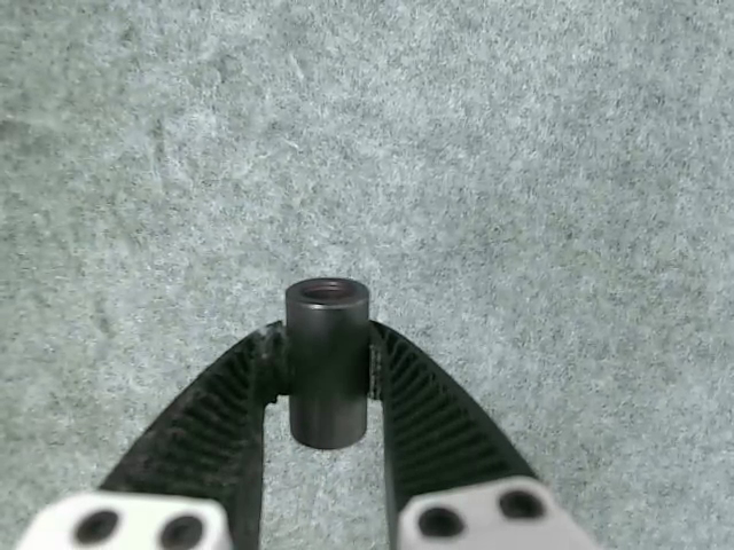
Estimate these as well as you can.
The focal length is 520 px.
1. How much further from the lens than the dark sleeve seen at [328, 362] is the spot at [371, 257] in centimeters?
8.9 centimetres.
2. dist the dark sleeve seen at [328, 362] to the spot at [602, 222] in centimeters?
15.7 centimetres.
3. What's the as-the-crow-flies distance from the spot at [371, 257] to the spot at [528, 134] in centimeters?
8.2 centimetres.
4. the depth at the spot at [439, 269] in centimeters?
21.8 centimetres.
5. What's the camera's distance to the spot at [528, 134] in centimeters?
21.4 centimetres.
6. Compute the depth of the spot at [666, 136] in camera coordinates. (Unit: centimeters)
22.3 centimetres.
